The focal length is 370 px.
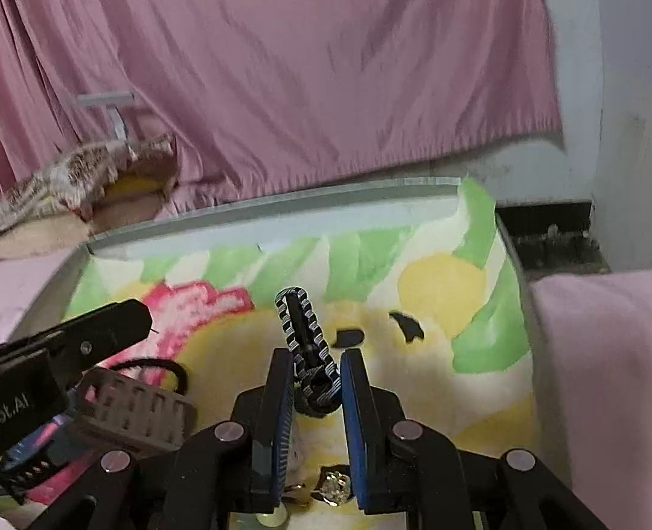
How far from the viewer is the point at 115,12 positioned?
825 mm

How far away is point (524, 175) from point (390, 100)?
51.9cm

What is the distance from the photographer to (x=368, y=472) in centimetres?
7.0

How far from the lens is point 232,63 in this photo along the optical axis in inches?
38.44

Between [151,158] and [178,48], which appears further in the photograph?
[151,158]

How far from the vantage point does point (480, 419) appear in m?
0.14

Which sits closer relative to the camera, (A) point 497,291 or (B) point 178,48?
(A) point 497,291

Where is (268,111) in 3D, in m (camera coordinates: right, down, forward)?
(-0.176, -0.473, 1.071)

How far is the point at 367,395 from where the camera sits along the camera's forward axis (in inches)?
3.70

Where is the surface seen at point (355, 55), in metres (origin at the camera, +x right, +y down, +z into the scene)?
(0.086, -0.594, 0.935)

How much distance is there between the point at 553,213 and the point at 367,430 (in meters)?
1.37

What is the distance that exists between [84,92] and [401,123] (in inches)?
43.55

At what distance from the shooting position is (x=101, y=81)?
0.99m

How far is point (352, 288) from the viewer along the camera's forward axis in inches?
8.83

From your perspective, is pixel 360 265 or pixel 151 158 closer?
pixel 360 265

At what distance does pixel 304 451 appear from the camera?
0.491ft

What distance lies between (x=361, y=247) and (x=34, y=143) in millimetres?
1637

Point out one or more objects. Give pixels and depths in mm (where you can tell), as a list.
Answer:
- gold ring [337,486]
- black-and-white striped hair clip [306,335]: 138 mm
- tray [261,215]: 275 mm
